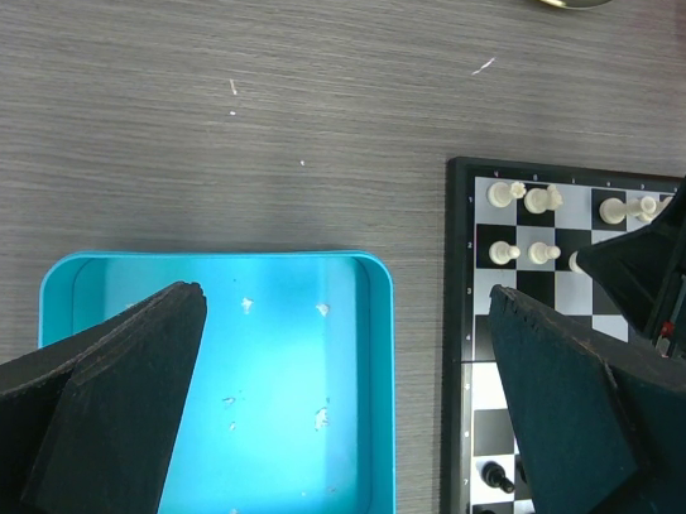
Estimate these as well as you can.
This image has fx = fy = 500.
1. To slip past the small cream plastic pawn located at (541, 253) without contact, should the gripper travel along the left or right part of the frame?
left
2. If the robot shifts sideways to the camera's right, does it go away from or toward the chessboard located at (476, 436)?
toward
